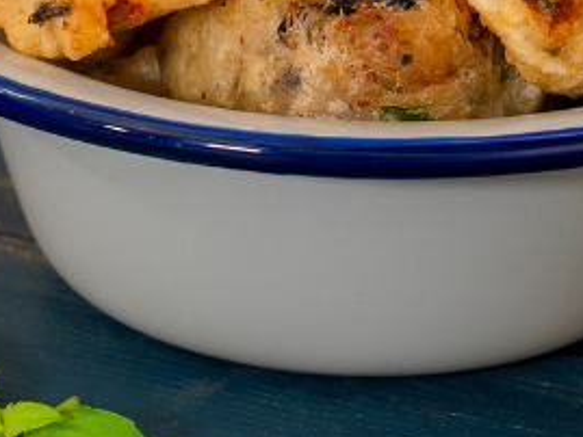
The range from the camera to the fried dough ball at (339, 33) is 41.3 cm.
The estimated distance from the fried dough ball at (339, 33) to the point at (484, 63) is 2.8 cm.
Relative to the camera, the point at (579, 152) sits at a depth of 39.3 cm.
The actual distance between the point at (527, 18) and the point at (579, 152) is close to 2.7 cm.
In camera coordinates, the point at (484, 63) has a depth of 42.3 cm.
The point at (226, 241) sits 42.0 cm from the camera.
